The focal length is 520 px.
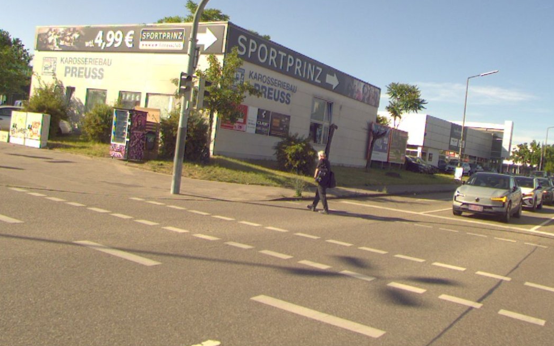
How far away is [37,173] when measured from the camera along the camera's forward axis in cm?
1564

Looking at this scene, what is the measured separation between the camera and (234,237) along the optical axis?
9.13 m

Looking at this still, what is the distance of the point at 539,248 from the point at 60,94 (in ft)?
81.4

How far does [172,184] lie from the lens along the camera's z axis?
17406 mm

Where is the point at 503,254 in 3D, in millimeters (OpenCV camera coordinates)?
(4592, 1596, 10466)

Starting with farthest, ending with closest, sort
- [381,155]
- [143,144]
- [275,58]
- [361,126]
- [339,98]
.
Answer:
[381,155]
[361,126]
[339,98]
[275,58]
[143,144]

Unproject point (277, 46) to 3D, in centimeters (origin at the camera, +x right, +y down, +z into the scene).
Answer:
(3, -642, 2744)

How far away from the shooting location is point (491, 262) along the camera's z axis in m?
9.46

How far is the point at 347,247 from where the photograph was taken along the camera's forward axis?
9.46 meters

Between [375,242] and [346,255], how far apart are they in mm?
1970

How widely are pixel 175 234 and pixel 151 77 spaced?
19.4 metres

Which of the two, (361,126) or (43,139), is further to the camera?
(361,126)

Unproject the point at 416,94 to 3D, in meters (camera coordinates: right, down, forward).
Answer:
(11.41, -6.17, 42.30)

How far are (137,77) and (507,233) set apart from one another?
65.3 ft

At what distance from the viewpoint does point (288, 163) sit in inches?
966

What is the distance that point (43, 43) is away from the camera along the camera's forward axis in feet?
104

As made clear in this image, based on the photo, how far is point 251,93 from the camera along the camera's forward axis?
21.6 m

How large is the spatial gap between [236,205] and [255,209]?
26.2 inches

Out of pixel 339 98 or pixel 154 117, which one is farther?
pixel 339 98

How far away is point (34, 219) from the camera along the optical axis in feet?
28.8

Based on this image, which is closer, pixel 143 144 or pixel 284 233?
pixel 284 233

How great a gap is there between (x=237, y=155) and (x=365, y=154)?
15108mm

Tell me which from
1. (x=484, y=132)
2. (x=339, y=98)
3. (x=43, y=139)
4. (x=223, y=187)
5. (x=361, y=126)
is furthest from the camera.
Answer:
(x=484, y=132)
